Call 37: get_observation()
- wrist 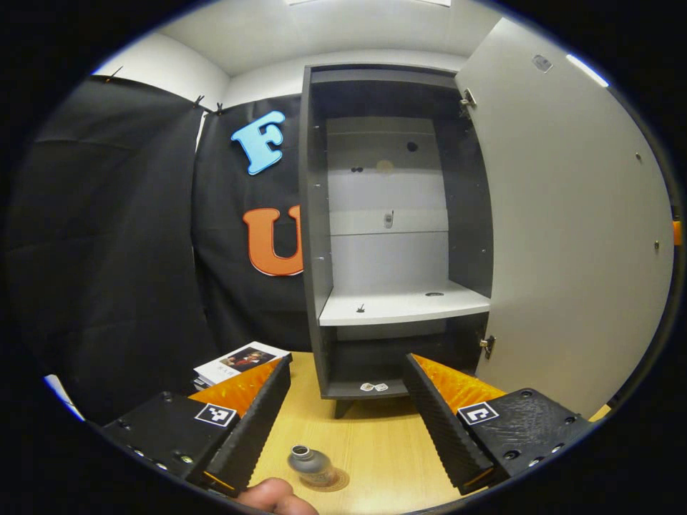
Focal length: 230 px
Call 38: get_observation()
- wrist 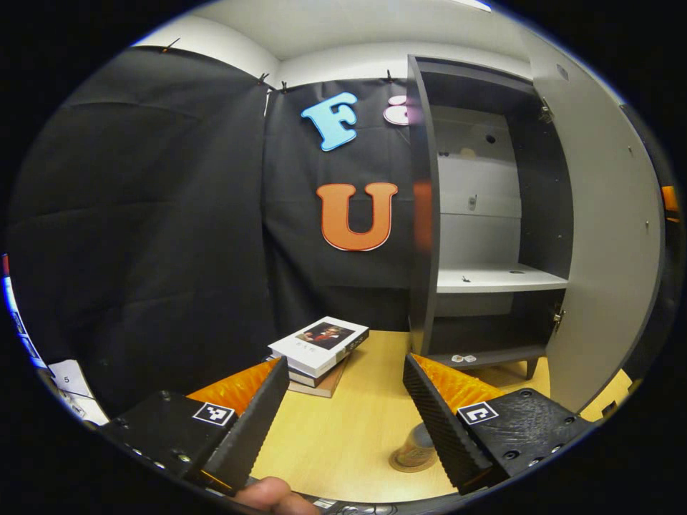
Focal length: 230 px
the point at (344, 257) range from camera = 84.9 centimeters
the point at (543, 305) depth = 40.8 centimeters
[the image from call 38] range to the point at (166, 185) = 53.4 centimeters
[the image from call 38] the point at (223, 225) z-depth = 72.9 centimeters
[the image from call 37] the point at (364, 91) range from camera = 41.1 centimeters
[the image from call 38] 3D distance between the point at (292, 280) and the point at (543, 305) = 87.9 centimeters
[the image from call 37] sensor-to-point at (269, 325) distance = 82.5 centimeters
